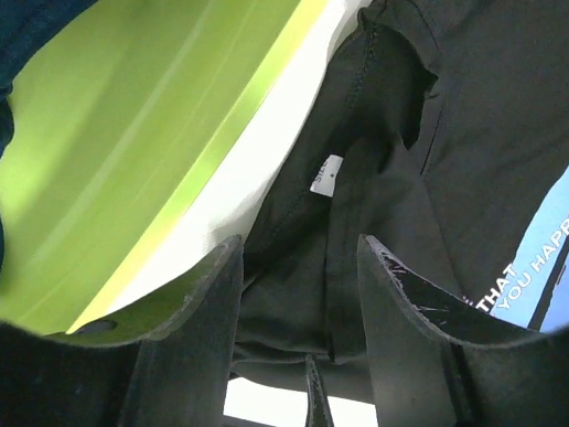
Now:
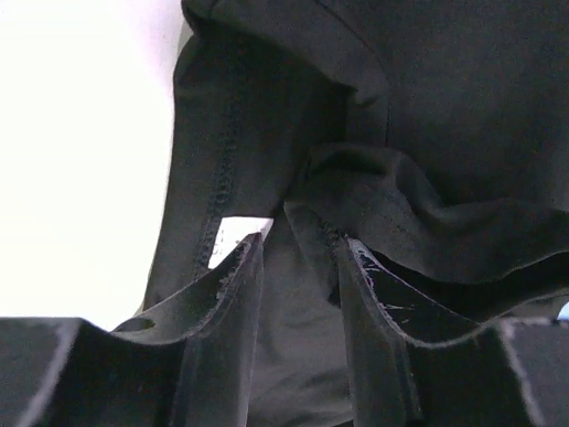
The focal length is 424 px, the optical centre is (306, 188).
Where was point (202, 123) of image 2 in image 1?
[338, 86]
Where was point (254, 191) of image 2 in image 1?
[354, 139]
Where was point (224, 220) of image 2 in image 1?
[330, 156]
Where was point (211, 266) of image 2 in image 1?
[312, 188]
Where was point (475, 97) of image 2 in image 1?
[492, 108]
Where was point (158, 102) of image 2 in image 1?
[317, 68]
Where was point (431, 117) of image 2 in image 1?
[465, 115]
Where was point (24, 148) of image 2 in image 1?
hidden
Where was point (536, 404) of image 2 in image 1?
on the gripper
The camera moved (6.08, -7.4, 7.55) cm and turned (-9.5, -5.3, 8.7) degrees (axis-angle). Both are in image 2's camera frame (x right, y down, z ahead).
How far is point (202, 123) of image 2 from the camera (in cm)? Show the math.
Match in image 1: (338, 86)
Lens distortion: small
Without the rotation = (338, 86) rotated by (9.5, 5.3, -8.7) degrees = (358, -1)
Disparity in x = 358 - 202 = 156 px
Pixels from centre = 358 - 306 = 52 px
Depth = (focal length * move right - pixels from centre * move ahead) / disparity = (424 * 6.08 - 52 * 7.55) / 156 = (2577.92 - 392.6) / 156 = 2185.32 / 156 = 14.0 cm
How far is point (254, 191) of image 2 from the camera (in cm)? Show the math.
Match in image 1: (354, 139)
Lens distortion: small
Without the rotation = (354, 139) rotated by (9.5, 5.3, -8.7) degrees = (383, 54)
Disparity in y = 54 - 191 = -137 px
Pixels from centre = 54 - 188 = -134 px
Depth = (focal length * move down - pixels from centre * move ahead) / disparity = (424 * (-7.4) - (-134) * 7.55) / (-137) = (-3137.6 - (-1011.7)) / (-137) = -2125.9 / (-137) = 15.5 cm
